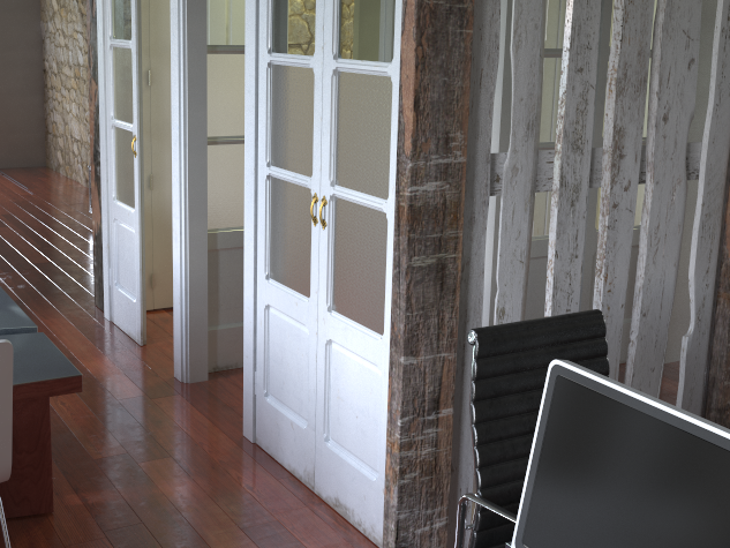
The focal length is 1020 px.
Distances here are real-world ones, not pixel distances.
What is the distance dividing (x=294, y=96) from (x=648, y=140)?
1.30m

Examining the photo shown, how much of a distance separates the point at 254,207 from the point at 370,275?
2.80ft

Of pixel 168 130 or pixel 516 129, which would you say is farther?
pixel 168 130

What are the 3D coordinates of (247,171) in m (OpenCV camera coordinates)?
(-0.47, -0.41, 4.07)

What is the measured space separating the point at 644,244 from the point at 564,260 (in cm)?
33

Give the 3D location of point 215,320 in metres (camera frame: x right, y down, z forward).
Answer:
(-0.75, 0.23, 5.09)

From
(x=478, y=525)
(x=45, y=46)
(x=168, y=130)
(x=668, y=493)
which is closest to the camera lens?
(x=668, y=493)

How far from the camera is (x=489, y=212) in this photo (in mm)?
4703

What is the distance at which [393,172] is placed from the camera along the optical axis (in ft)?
10.4

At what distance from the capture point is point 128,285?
560 cm

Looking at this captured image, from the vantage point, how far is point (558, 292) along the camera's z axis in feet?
9.94

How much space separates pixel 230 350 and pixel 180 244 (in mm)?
658

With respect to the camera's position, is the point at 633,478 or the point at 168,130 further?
the point at 168,130

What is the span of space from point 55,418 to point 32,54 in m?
7.98

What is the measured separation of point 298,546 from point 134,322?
2.39 metres

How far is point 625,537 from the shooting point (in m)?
1.52

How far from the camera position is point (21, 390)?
3043 millimetres

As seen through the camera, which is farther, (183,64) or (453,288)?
(183,64)

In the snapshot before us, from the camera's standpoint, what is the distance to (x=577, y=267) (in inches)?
120

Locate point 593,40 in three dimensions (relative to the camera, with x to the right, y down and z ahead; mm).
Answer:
(643, -658, 2884)

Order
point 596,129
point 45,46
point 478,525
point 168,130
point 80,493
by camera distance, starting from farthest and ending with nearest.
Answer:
1. point 45,46
2. point 168,130
3. point 596,129
4. point 80,493
5. point 478,525

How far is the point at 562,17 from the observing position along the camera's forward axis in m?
5.83

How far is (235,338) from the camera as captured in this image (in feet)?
16.9
